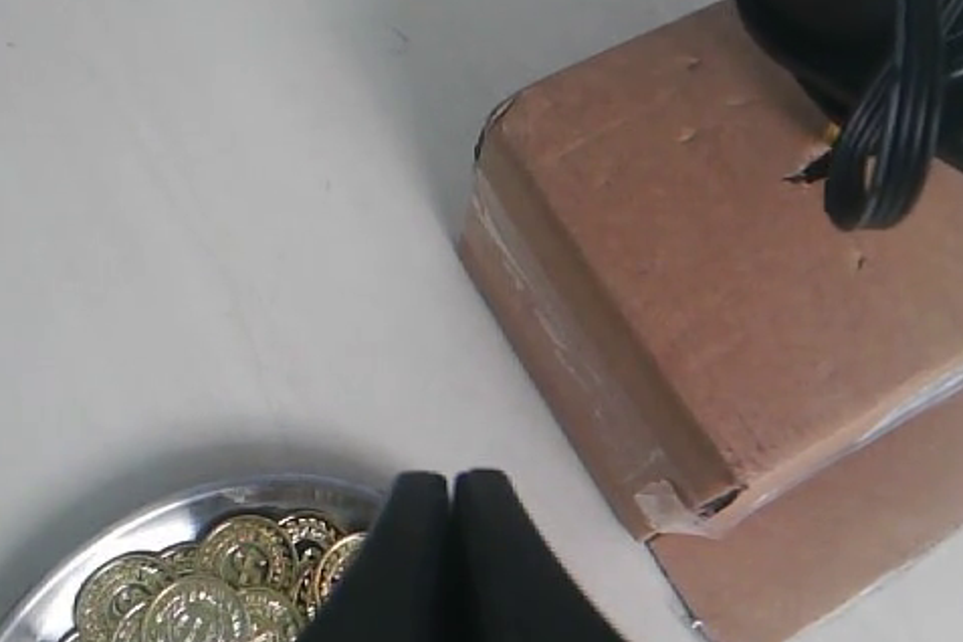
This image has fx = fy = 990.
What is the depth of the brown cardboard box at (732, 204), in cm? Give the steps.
Actual size ≈ 14.0 cm
Opposite edges: (635, 41), (873, 438)
Apparent size = √((873 - 635)² + (438 - 41)²) = 463 px
Depth = focal length × actual size / apparent size = 990 × 14.0 / 463 = 29.9 cm
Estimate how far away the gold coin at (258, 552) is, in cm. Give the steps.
Actual size ≈ 3.1 cm
Opposite edges: (200, 547), (293, 555)
Apparent size = √((293 - 200)² + (555 - 547)²) = 93 px
Depth = focal length × actual size / apparent size = 990 × 3.1 / 93 = 33.0 cm
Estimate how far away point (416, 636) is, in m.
0.08
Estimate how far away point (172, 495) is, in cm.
34.1
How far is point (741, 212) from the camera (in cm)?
29.7
